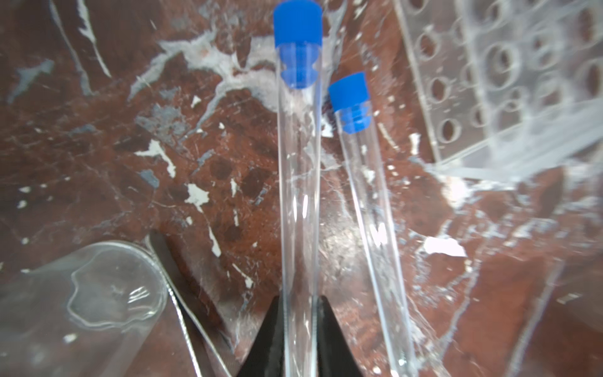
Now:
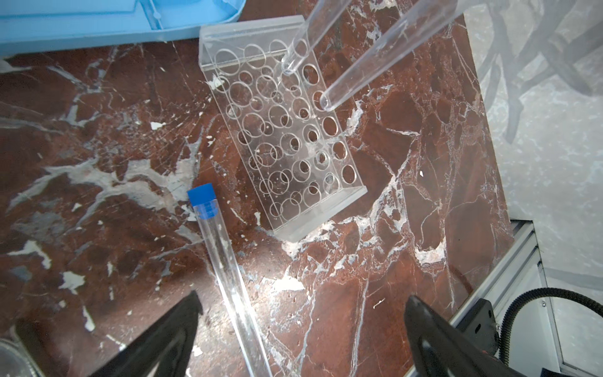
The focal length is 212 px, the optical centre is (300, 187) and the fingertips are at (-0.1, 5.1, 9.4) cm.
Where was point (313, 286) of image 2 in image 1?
[479, 254]
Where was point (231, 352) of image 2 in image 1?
[362, 314]
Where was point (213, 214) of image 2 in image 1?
[363, 125]
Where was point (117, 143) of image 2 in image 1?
[237, 8]
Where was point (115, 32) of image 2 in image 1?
out of view
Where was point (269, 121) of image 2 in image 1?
out of view
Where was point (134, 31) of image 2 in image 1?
out of view
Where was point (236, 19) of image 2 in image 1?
out of view
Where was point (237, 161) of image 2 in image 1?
[396, 46]
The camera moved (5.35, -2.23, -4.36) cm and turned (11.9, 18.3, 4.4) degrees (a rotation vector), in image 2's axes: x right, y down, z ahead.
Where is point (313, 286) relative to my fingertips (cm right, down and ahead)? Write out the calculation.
Match in image 1: (479, 254)
Lens distortion: small
With the camera's turn undone = (479, 254) rotated by (-11.9, -18.3, -4.4) degrees = (399, 278)
Disparity in x = 399 − 313 = 86 px
Pixels from centre = 399 − 300 = 99 px
Depth = (focal length × move right − pixels from centre × move ahead) ÷ disparity = (212 × 5.35 − 99 × (-4.36)) ÷ 86 = (1134.2 − (-431.64)) ÷ 86 = 1565.84 ÷ 86 = 18.2 cm
Right of the camera ≈ 1.2 cm
Down from the camera ≈ 7.9 cm
Offset = (right, down, depth) − fingertips = (1.2, 7.9, 18.2) − (-0.1, 5.1, 9.4) = (1.3, 2.8, 8.8) cm
Between the fingers? no
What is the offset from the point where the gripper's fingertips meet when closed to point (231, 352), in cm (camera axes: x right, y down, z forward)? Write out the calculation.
Match in image 1: (362, 314)
Lens distortion: small
With the camera's turn undone = (362, 314) rotated by (-11.9, -18.3, -4.4) degrees = (309, 371)
Disparity in x = 309 − 231 = 78 px
Pixels from centre = 309 − 300 = 9 px
Depth = (focal length × move right − pixels from centre × move ahead) ÷ disparity = (212 × 5.35 − 9 × (-4.36)) ÷ 78 = (1134.2 − (-39.24)) ÷ 78 = 1173.44 ÷ 78 = 15.0 cm
Right of the camera ≈ -4.9 cm
Down from the camera ≈ 10.9 cm
Offset = (right, down, depth) − fingertips = (-4.9, 10.9, 15.0) − (-0.1, 5.1, 9.4) = (-4.8, 5.8, 5.6) cm
Between the fingers? no
